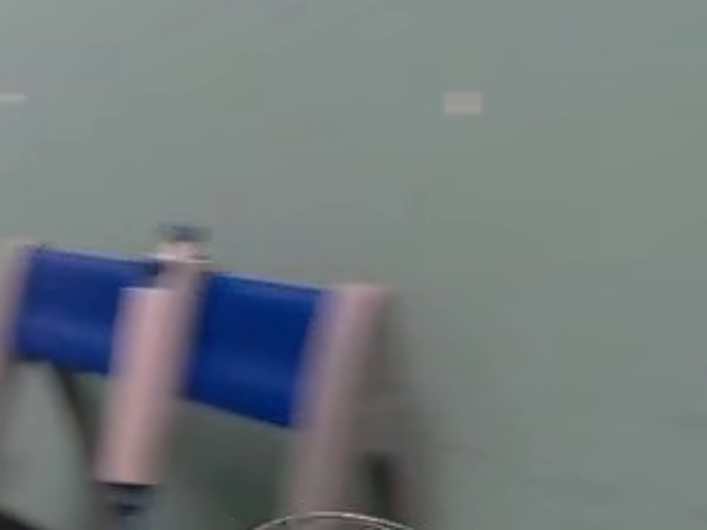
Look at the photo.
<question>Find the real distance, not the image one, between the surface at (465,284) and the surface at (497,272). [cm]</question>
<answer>2.0</answer>
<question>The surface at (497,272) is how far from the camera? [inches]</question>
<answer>18.6</answer>
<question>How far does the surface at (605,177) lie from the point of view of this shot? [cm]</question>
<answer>43.5</answer>
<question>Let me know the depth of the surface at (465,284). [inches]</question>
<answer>19.1</answer>
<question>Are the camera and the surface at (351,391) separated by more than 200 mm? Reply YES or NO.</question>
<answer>YES</answer>
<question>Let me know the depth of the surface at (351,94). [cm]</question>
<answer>52.2</answer>
